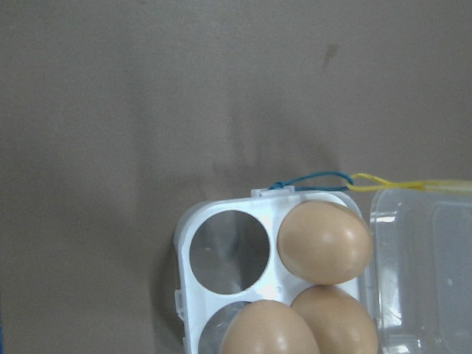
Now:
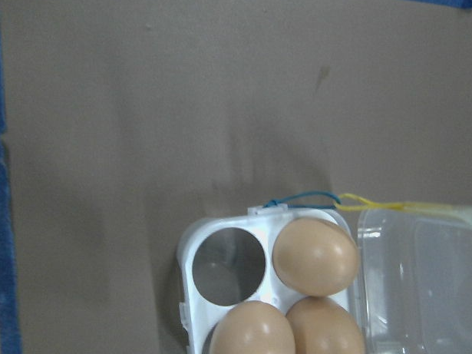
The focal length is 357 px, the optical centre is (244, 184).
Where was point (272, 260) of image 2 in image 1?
[277, 246]
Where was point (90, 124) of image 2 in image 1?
[81, 102]
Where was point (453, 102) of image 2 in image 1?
[468, 84]
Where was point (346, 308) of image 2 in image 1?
[357, 297]
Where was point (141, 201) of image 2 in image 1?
[136, 184]
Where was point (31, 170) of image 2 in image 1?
[18, 149]
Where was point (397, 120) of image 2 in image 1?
[409, 103]
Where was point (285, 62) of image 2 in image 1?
[290, 39]
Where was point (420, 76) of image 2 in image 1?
[434, 56]
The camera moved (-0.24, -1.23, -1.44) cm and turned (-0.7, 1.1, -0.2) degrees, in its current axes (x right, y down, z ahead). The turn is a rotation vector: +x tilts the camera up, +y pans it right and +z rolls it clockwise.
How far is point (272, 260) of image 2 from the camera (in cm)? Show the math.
In image 1: (277, 246)
Lens distortion: small
Corrected for the turn = (277, 246) rotated by (0.7, -1.1, 0.2) degrees = (270, 242)
Disparity in y = 242 - 260 = -18 px
Pixels from centre = 242 - 184 = 58 px
Depth = (focal length * move down - pixels from centre * move ahead) / disparity = (357 * (-1.23) - 58 * (-1.44)) / (-18) = (-439.11 - (-83.52)) / (-18) = -355.59 / (-18) = 19.8 cm
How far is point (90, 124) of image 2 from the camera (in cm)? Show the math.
In image 1: (81, 102)
Lens distortion: small
Corrected for the turn = (81, 102) rotated by (0.7, -1.1, 0.2) degrees = (72, 96)
Disparity in y = 96 - 124 = -28 px
Pixels from centre = 96 - 184 = -88 px
Depth = (focal length * move down - pixels from centre * move ahead) / disparity = (357 * (-1.23) - (-88) * (-1.44)) / (-28) = (-439.11 - 126.72) / (-28) = -565.83 / (-28) = 20.2 cm
